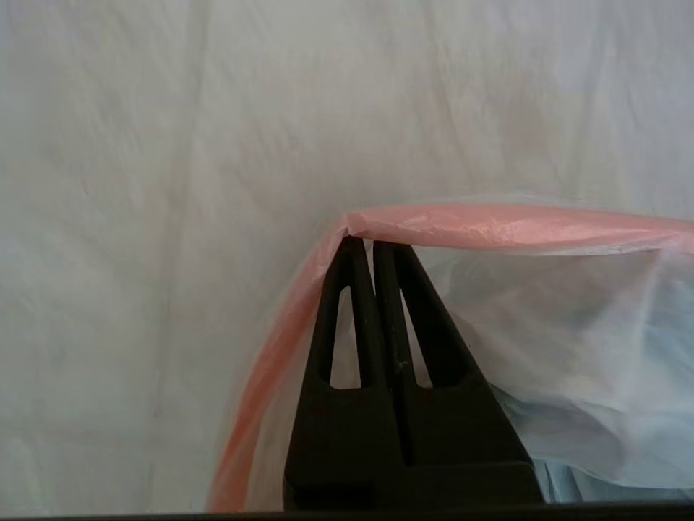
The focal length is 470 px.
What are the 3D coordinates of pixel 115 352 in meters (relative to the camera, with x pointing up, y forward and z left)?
(-0.072, 0.359, 0.182)

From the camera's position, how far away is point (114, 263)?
1.162ft

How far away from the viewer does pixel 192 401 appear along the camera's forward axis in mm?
371

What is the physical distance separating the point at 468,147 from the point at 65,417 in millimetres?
386

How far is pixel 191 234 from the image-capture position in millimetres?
362

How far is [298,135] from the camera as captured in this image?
0.37 meters

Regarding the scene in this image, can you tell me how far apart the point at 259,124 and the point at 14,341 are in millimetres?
251

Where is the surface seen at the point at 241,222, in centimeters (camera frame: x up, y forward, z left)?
(3.0, 36.6, 8.4)

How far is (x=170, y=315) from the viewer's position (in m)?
0.36

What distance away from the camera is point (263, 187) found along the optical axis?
1.204ft

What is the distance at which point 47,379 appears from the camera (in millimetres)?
353

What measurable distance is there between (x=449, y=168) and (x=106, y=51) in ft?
0.91

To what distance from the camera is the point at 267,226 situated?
37.0 centimetres

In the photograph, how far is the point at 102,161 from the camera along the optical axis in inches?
13.67

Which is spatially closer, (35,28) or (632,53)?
(35,28)

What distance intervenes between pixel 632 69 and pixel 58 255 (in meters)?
0.48

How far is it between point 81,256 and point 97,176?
6.2cm

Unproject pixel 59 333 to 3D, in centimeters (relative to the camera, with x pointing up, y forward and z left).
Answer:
(-5.7, 35.2, 22.2)

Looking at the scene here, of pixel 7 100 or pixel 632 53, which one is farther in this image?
pixel 632 53

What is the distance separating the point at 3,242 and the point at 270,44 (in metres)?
0.25
